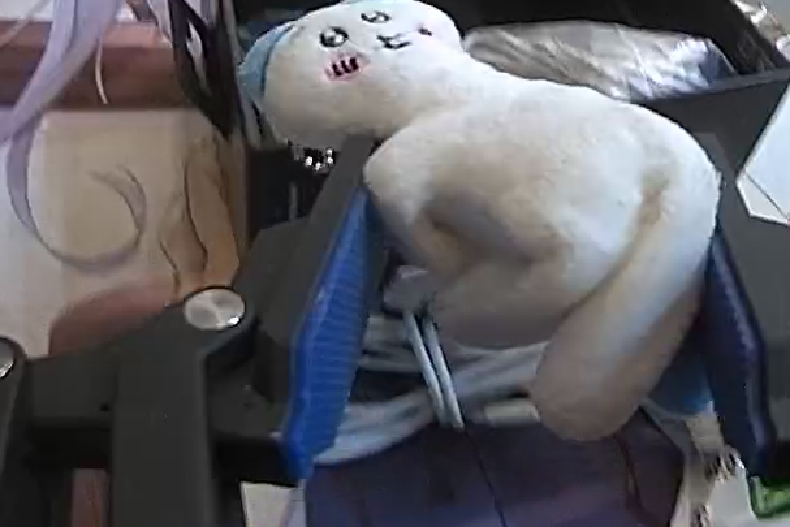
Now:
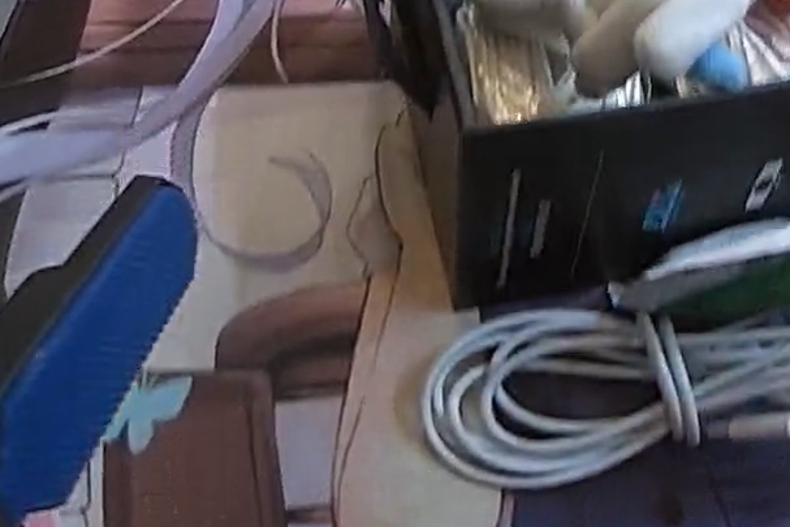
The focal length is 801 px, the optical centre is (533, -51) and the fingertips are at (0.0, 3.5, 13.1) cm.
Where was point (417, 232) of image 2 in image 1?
[219, 241]
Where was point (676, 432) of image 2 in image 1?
[440, 416]
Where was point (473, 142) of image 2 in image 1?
[255, 159]
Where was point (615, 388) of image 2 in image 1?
[385, 379]
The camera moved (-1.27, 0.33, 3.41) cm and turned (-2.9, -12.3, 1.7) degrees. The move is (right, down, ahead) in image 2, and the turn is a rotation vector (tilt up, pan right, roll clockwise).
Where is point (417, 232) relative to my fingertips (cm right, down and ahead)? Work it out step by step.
Match in image 1: (219, 241)
Lens distortion: too large to triangulate
Estimated depth ≈ 21.3 cm
Right of the camera ≈ -3.3 cm
Down from the camera ≈ 7.9 cm
From the fingertips = (right, down, depth) - fingertips = (-3.3, 7.9, 21.3) - (0.0, 3.5, 13.1) = (-3.3, 4.4, 8.2) cm
Would the fingertips close on that exact spot? no
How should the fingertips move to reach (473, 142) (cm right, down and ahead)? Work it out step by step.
Match in image 1: (255, 159)
Lens distortion: too large to triangulate
Estimated depth ≈ 15.2 cm
Right of the camera = (x - centre x) · depth / focal length = (473 - 533) · 15.2 / 801 = -1.1 cm
Down from the camera = (y - centre y) · depth / focal length = (142 - (-51)) · 15.2 / 801 = 3.7 cm
From the fingertips = (right, down, depth) - fingertips = (-1.1, 3.7, 15.2) - (0.0, 3.5, 13.1) = (-1.1, 0.2, 2.1) cm
Would the fingertips close on that exact spot? no
